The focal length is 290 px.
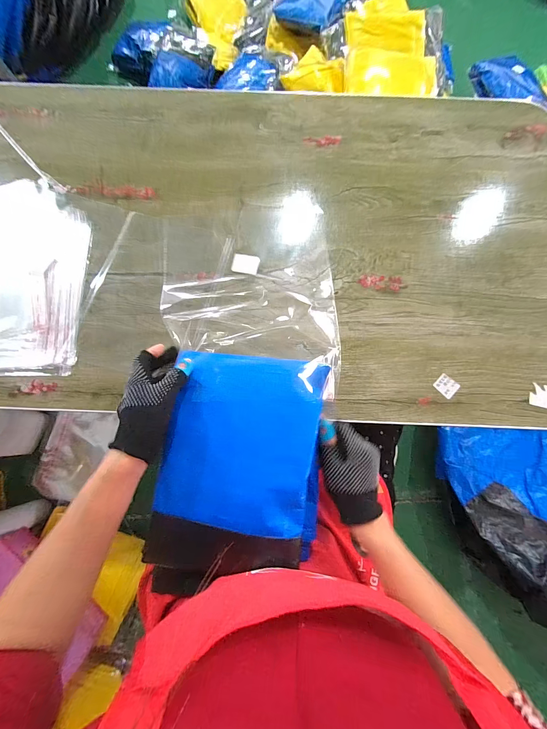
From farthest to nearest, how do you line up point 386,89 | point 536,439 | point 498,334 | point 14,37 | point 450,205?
1. point 14,37
2. point 536,439
3. point 386,89
4. point 450,205
5. point 498,334

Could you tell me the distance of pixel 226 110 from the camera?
522 millimetres

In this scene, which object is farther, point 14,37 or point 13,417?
point 14,37

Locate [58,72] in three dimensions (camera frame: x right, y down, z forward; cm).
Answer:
(-86.4, -117.3, 116.4)

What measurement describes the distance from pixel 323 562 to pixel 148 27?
1.73 meters

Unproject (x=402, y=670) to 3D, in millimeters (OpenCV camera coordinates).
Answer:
(88, 210, 199)

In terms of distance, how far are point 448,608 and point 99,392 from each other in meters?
0.50

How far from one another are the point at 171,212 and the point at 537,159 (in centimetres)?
63.8

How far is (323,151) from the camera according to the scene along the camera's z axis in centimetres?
51.0

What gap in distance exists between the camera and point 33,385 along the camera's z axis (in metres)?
0.42

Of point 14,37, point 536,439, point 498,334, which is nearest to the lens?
point 498,334

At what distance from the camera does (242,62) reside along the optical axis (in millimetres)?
1011

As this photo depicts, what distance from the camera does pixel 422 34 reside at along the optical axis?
74.1 cm

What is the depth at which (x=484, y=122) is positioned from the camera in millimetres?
526

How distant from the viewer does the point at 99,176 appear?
507 millimetres

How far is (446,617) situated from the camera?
0.997ft

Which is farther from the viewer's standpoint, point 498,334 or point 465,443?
point 465,443

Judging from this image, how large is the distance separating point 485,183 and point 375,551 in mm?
601

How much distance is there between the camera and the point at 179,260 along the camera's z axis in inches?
18.41

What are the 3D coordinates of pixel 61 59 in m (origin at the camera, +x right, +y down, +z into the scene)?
(-0.841, -1.210, 1.146)

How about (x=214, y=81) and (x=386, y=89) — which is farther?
(x=214, y=81)

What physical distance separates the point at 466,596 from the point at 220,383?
91.2cm

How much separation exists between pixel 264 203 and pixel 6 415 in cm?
80.3
